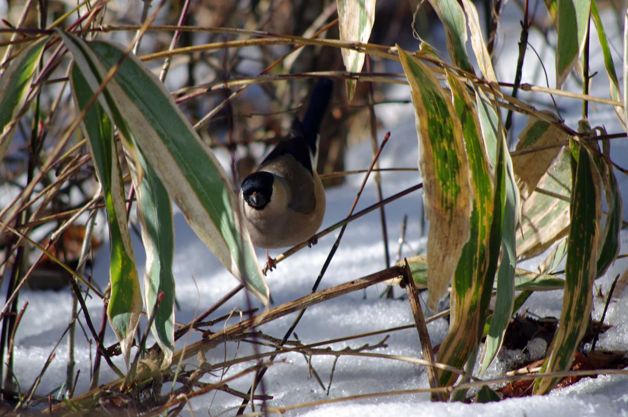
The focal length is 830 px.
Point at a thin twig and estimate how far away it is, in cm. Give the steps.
Location: (377, 173)
Endpoints: (367, 55), (386, 265)
Size in the image = sqrt((386 - 367)^2 + (265 - 55)^2) = 211 px
Physical size: about 13.4 cm
Depth = focal length * physical size / size in the image = 830 * 13.4 / 211 = 52.7 cm
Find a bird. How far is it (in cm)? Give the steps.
Location: (289, 184)
Endpoints: (264, 272), (323, 78)
Size in the image = sqrt((323 - 264)^2 + (272 - 78)^2) = 203 px
Physical size: about 13.8 cm
Depth = focal length * physical size / size in the image = 830 * 13.8 / 203 = 56.4 cm
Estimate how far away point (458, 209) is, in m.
0.36
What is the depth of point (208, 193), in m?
0.35
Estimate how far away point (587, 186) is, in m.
0.39
